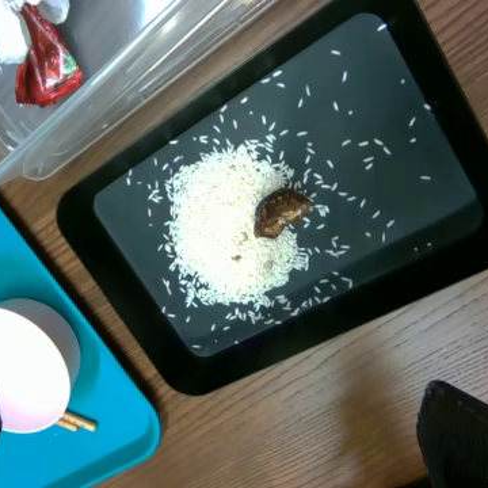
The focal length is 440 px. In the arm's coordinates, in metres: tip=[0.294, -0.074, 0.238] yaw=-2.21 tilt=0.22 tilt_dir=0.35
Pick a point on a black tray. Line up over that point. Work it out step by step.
Black tray: pixel (434, 187)
Spot straight below the gripper: (269, 195)
Error right in the picture ≈ 0.110 m
Error up in the picture ≈ 0.007 m
Picture right, in the arm's axes = (cos(yaw), sin(yaw)) = (cos(-2.21), sin(-2.21)) = (-0.597, -0.803)
Picture up, in the arm's axes = (-sin(yaw), cos(yaw)) = (0.803, -0.597)
Move = error right × picture right + error up × picture up = 0.110 × (-0.597, -0.803) + 0.007 × (0.803, -0.597) = (-0.060, -0.093) m
Target = tip + move = (0.294, -0.074) + (-0.060, -0.093) = (0.234, -0.167) m
Length of the move = √((-0.060)² + (-0.093)²) = 0.111 m
Lined up already (within 0.02 m)? 0.111 ≥ 0.02, so no
